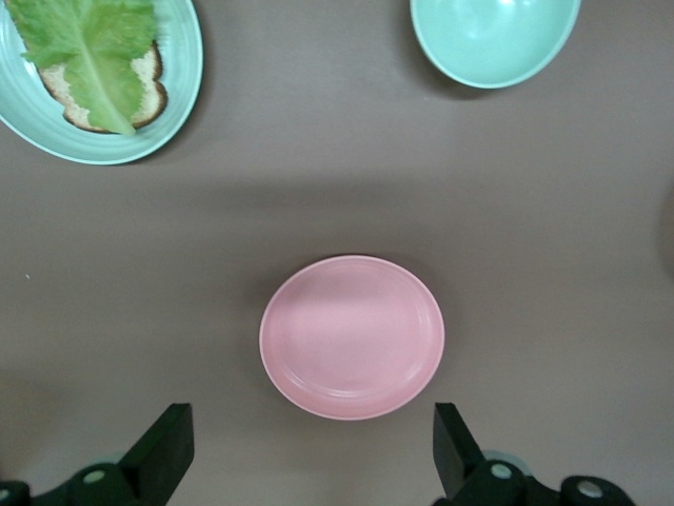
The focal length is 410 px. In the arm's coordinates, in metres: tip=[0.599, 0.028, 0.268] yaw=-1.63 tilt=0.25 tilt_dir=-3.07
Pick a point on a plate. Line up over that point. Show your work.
Plate: at (352, 331)
Spot straight below the gripper: (320, 229)
Offset right in the image: about 0.031 m
Offset up in the image: about -0.117 m
Image right, in the arm's axes = (cos(yaw), sin(yaw)) = (cos(-1.63), sin(-1.63)) = (-0.059, -0.998)
Image up, in the arm's axes = (-sin(yaw), cos(yaw)) = (0.998, -0.059)
Move = offset right * image right + offset up * image up = 0.031 * (-0.059, -0.998) + (-0.117) * (0.998, -0.059) = (-0.119, -0.024) m
Goal = tip + move = (0.599, 0.028) + (-0.119, -0.024) = (0.480, 0.004) m
Length of the move = sqrt((-0.119)^2 + (-0.024)^2) = 0.121 m
Lined up to begin with (within 0.02 m)? 0.121 >= 0.02, so no
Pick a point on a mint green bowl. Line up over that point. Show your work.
Mint green bowl: at (486, 42)
Spot straight below the gripper: (320, 229)
Offset right in the image: about 0.153 m
Offset up in the image: about 0.170 m
Image right, in the arm's axes = (cos(yaw), sin(yaw)) = (cos(-1.63), sin(-1.63)) = (-0.059, -0.998)
Image up, in the arm's axes = (-sin(yaw), cos(yaw)) = (0.998, -0.059)
Move = offset right * image right + offset up * image up = 0.153 * (-0.059, -0.998) + 0.170 * (0.998, -0.059) = (0.161, -0.163) m
Goal = tip + move = (0.599, 0.028) + (0.161, -0.163) = (0.760, -0.135) m
Length of the move = sqrt(0.161^2 + (-0.163)^2) = 0.229 m
Lined up to begin with (within 0.02 m)? 0.229 >= 0.02, so no
